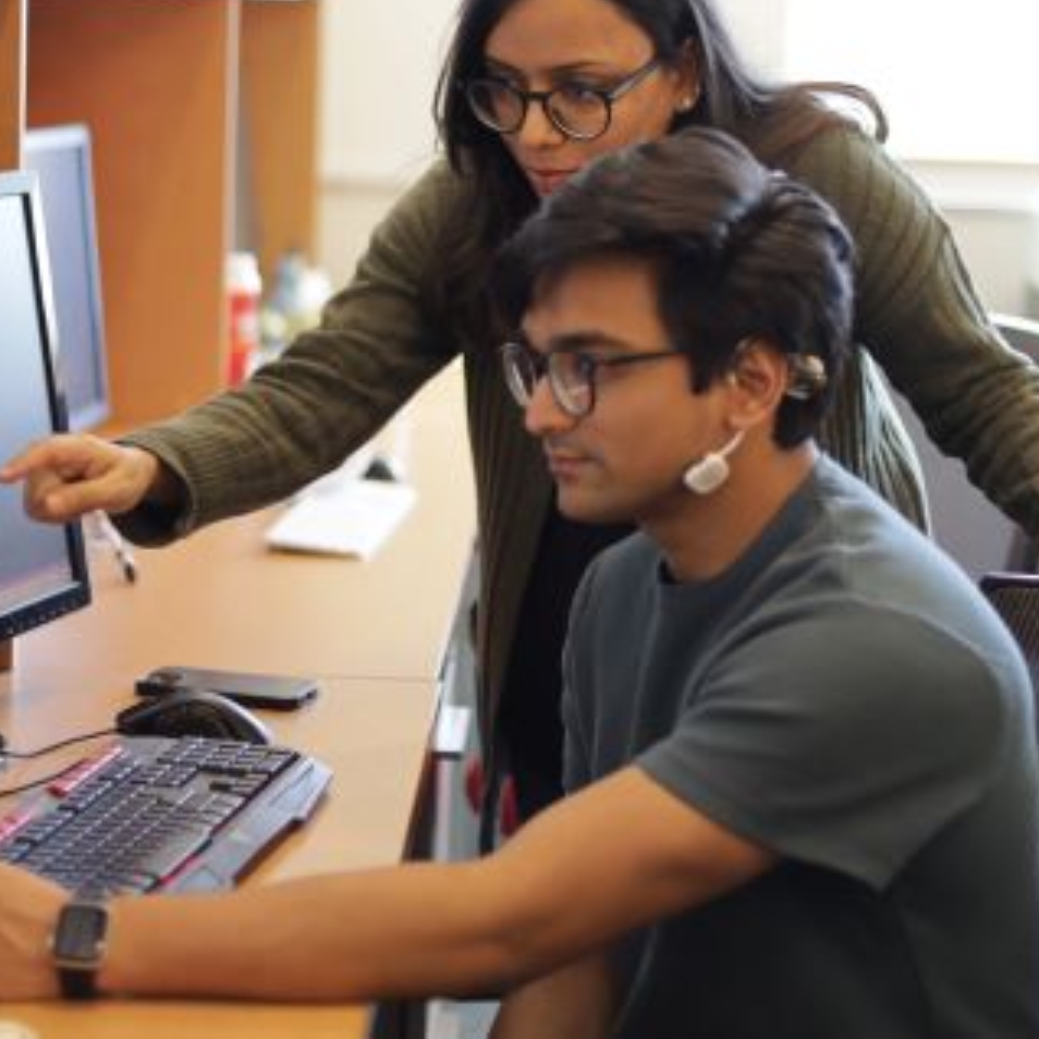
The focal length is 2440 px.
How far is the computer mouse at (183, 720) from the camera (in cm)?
195.1
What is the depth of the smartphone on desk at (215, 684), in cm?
211.1
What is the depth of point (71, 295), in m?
2.934
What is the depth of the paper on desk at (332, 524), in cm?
292.8
